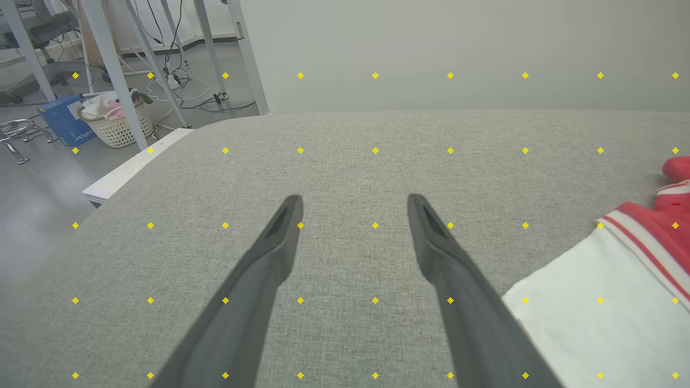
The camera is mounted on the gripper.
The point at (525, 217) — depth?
approximately 0.20 metres
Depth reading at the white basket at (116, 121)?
approximately 1.07 metres
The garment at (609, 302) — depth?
approximately 0.15 metres
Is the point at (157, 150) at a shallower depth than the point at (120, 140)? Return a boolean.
true
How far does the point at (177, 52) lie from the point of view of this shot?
approximately 2.49 metres
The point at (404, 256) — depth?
approximately 0.19 metres
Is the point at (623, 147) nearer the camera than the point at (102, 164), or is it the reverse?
the point at (623, 147)
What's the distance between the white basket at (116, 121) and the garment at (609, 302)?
approximately 1.48 metres
